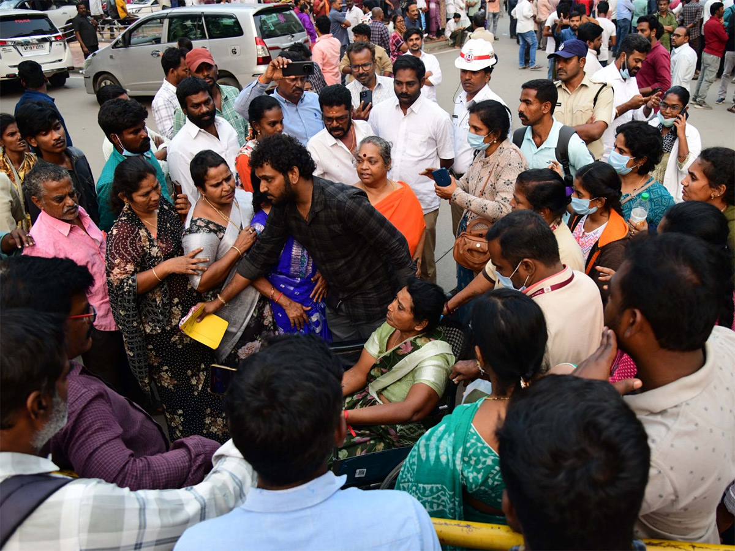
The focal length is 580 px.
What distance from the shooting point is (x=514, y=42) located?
57.7 ft

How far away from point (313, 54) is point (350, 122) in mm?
4408

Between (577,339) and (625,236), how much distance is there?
1106 millimetres

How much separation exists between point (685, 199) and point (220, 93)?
149 inches

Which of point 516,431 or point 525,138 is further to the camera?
point 525,138

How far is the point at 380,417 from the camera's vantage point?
8.29 feet

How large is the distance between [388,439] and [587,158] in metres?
2.39

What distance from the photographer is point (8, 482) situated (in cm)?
129

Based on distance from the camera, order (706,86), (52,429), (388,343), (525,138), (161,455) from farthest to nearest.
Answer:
(706,86) → (525,138) → (388,343) → (161,455) → (52,429)

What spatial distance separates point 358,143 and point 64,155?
2.11 meters

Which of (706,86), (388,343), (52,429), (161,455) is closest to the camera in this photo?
(52,429)

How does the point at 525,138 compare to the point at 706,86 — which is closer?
the point at 525,138

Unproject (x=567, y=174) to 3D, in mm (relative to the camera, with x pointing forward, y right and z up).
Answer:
(3975, 1378, 694)

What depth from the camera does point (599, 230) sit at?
125 inches

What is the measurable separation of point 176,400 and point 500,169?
243 cm

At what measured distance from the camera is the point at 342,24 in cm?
1240

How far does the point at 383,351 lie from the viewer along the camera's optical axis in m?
2.95

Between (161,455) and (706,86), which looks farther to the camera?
(706,86)

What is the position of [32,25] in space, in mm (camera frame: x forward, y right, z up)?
(12914, -7507, 5601)

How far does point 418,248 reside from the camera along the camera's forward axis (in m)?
4.05

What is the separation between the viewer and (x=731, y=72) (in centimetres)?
1088

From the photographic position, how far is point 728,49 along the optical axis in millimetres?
10695

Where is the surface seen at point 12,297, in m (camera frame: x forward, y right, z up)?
(1.83, -1.12, -0.07)
